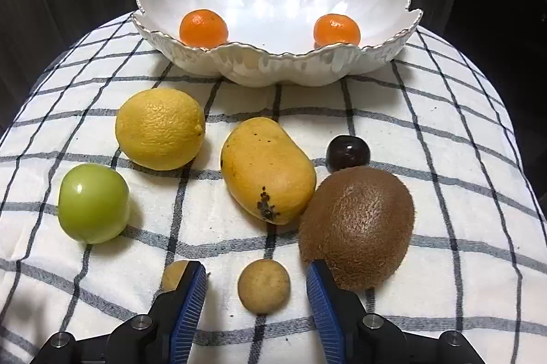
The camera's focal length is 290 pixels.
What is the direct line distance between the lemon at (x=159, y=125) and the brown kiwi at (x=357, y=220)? I get 4.6 inches.
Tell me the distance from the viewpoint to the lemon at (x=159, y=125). 6.1 inches.
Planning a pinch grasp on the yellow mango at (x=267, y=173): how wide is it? It measures about 1.8 inches.
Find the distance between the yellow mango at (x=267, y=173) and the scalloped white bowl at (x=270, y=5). 11.5 inches or so.
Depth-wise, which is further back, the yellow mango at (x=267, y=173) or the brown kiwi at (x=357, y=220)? The yellow mango is more distant.
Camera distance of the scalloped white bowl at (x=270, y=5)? Estimated at 12.4 inches.
